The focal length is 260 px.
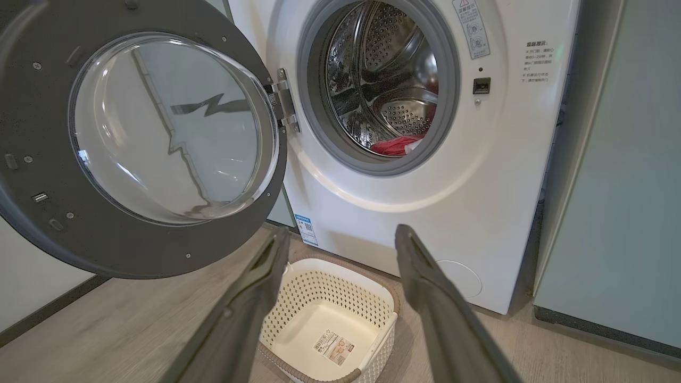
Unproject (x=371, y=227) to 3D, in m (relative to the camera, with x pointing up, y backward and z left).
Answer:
(-0.089, -0.654, -0.078)

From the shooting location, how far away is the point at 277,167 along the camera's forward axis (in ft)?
2.09

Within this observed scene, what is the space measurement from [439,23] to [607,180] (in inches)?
12.57

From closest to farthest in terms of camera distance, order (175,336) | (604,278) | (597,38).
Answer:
(597,38), (604,278), (175,336)

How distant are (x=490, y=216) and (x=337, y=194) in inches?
13.54

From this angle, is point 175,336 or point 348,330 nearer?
point 348,330

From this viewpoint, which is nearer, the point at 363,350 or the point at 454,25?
the point at 454,25

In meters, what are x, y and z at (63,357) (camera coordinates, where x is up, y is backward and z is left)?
(-0.466, -0.676, 0.788)

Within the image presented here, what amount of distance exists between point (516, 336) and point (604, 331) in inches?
5.91

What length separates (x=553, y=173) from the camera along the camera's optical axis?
1.365ft

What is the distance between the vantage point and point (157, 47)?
41.5 cm

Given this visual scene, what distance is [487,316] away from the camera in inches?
22.93

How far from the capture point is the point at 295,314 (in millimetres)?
650

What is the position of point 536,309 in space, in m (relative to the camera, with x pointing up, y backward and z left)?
(-0.241, -0.521, -0.402)

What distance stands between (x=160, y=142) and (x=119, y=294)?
29.73 inches

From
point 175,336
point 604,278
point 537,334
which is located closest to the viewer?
point 604,278

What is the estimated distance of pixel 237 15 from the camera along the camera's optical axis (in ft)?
1.79

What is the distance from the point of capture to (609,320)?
43.0cm

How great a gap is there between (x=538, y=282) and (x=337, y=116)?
0.56 m

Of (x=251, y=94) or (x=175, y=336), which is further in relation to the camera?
(x=175, y=336)

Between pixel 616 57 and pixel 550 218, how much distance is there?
25.6 centimetres

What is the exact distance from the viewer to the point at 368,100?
0.82m

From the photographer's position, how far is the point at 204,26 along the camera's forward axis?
17.85 inches
